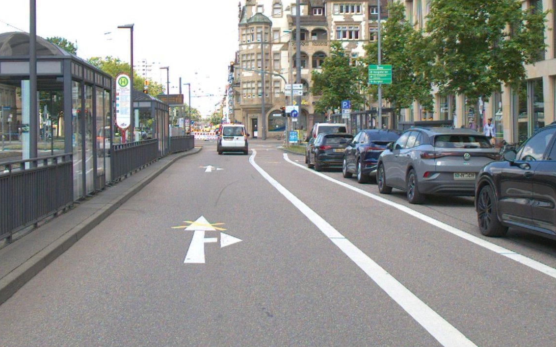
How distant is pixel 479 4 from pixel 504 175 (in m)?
18.2

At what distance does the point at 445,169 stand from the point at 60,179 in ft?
26.3

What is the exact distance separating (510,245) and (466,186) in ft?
18.7

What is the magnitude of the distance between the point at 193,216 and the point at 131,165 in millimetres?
9830

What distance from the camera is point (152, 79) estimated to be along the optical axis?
63.6 metres

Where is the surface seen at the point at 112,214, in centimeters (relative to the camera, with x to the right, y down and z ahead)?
(-296, 70, 1413)

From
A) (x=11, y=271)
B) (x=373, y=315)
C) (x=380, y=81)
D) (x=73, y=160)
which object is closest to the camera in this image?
(x=373, y=315)

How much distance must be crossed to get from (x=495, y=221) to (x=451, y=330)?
5.98 m

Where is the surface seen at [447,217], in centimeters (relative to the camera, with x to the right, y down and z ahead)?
(300, 74, 1426)

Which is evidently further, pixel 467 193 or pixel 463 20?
pixel 463 20

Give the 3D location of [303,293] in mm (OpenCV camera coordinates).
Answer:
(238, 1078, 7532)

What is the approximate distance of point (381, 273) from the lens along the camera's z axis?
28.5 ft

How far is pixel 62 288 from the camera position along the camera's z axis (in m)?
7.66

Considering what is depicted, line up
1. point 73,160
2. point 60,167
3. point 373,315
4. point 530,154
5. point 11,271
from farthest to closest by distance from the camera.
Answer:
point 73,160
point 60,167
point 530,154
point 11,271
point 373,315

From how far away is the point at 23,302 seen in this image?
7023 millimetres

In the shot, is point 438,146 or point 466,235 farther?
point 438,146

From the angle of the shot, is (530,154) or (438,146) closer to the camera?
(530,154)

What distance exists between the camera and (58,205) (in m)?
12.5

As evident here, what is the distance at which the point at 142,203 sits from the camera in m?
16.2

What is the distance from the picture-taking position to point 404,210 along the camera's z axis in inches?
603

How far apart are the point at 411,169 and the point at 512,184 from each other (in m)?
6.14

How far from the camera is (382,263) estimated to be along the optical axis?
9.24m

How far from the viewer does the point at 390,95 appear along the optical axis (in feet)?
133
